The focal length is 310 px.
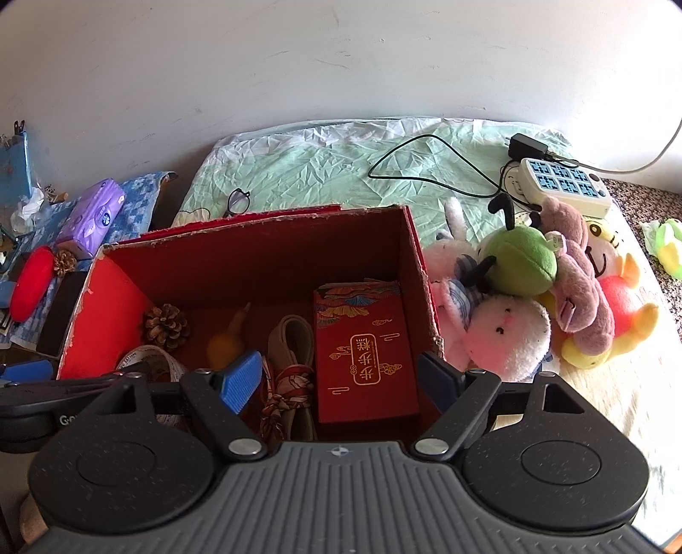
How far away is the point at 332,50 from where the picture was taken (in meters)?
0.471

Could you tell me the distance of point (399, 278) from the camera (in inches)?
11.93

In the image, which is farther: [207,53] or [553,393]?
[207,53]

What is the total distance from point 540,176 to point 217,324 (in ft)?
1.657

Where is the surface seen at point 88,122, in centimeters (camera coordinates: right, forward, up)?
(-61.5, 51.7, 37.1)

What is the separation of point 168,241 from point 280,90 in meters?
0.434

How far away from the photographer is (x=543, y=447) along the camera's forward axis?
0.161ft

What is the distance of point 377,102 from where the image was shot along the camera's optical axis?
1.829 feet

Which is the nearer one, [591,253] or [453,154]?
[591,253]

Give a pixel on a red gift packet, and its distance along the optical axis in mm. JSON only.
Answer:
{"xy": [367, 362], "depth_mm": 262}

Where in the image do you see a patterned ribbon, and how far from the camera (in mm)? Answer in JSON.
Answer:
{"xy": [292, 384], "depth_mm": 253}

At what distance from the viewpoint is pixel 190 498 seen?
0.039m

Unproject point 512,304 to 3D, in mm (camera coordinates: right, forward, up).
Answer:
(147, 245, -24)

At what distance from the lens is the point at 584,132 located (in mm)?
548

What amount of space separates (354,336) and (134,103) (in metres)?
0.677

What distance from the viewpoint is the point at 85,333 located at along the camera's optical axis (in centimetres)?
21.6

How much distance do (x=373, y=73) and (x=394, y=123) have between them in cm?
10.6

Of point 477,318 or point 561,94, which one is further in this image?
point 561,94

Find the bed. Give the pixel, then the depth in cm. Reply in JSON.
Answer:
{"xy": [320, 171], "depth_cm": 49.8}

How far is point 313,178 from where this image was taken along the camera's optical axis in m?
0.488
